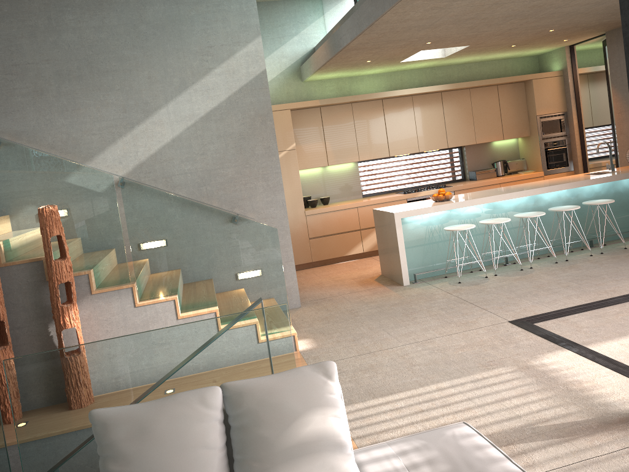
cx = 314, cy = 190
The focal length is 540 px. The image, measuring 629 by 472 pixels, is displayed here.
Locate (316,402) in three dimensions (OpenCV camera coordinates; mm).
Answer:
(8, 821, 2099)

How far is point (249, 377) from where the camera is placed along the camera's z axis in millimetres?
2728

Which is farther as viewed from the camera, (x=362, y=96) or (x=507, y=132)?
(x=507, y=132)

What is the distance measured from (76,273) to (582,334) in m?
4.13

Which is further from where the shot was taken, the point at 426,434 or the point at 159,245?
the point at 159,245

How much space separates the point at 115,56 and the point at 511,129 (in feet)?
21.6

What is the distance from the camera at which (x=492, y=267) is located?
686 cm

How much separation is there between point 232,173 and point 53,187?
6.71 feet

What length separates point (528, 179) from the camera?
30.2 ft

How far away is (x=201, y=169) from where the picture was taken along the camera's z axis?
19.8 feet

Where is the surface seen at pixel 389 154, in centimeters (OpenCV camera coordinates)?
(123, -59, 890)

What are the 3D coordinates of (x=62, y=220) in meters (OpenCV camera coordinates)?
(-2.08, 0.25, 4.49)

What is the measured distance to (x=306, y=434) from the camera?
2046 millimetres

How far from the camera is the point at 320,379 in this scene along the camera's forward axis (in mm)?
2150

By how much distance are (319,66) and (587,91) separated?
5.18m

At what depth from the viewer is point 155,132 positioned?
19.4 ft

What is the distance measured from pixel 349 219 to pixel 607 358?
197 inches

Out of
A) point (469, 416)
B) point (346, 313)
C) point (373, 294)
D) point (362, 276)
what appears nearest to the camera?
point (469, 416)

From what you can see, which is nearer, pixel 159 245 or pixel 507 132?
pixel 159 245

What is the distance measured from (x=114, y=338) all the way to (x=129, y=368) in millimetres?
163

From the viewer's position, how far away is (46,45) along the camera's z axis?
565 centimetres

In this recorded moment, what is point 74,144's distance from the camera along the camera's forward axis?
5.73 metres

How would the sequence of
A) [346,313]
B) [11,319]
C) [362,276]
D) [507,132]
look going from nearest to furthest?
[11,319]
[346,313]
[362,276]
[507,132]
